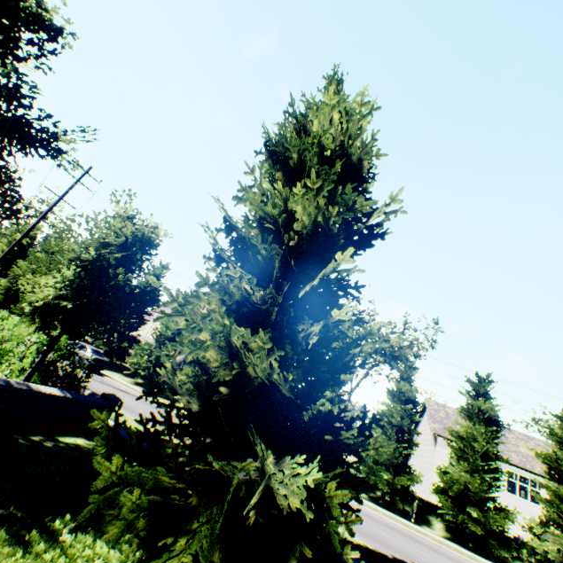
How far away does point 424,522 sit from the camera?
20515mm

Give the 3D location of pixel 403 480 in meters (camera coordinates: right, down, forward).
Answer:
(8.27, 13.40, 19.23)

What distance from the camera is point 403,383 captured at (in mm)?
22650

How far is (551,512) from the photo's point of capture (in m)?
18.3

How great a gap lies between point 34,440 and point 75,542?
11.7 ft

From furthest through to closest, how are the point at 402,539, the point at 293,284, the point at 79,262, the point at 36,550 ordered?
the point at 402,539, the point at 79,262, the point at 293,284, the point at 36,550

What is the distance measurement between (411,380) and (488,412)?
18.3ft

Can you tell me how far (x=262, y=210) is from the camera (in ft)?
17.5

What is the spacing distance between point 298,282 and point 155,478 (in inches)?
154

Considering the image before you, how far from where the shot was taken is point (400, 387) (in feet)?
74.4

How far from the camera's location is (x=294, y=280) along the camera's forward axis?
5633 mm

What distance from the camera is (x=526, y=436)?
3229cm

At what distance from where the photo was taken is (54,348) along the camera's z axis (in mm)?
8416

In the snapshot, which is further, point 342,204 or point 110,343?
point 110,343

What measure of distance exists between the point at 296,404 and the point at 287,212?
139 inches

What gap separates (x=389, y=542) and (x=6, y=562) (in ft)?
42.2

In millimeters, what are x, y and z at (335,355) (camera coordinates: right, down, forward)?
(973, 1334, 5124)

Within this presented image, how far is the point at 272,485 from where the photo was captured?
3.68 m

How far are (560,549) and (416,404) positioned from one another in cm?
1039

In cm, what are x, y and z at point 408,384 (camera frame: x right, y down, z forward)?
(988, 798, 2217)

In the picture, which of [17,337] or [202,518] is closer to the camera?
[202,518]

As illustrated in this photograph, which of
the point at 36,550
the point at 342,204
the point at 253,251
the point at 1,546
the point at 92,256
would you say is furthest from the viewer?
the point at 92,256

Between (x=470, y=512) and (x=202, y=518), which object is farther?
(x=470, y=512)
